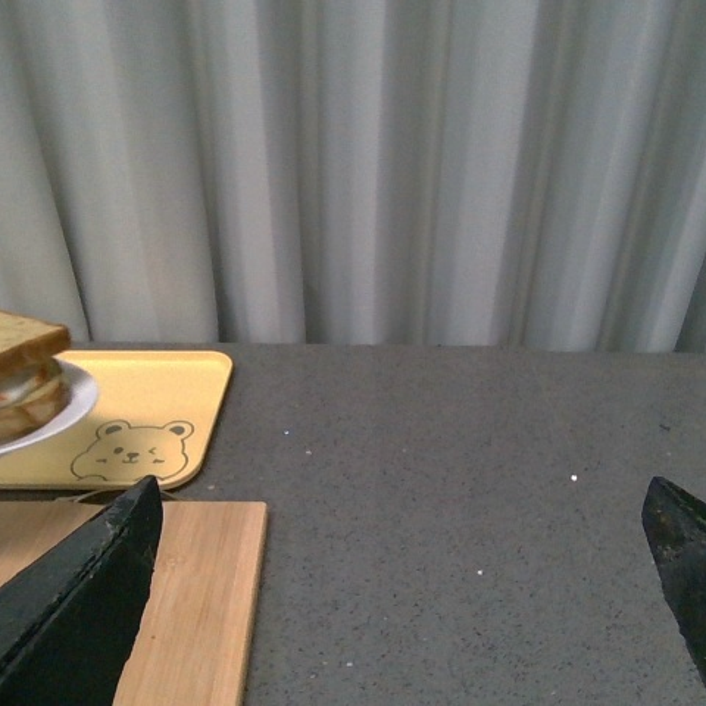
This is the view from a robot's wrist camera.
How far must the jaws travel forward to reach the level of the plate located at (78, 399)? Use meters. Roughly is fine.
0.28 meters
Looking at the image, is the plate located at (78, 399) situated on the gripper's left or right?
left
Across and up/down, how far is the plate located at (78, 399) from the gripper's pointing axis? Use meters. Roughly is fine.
left 0.20 meters, down 0.17 meters
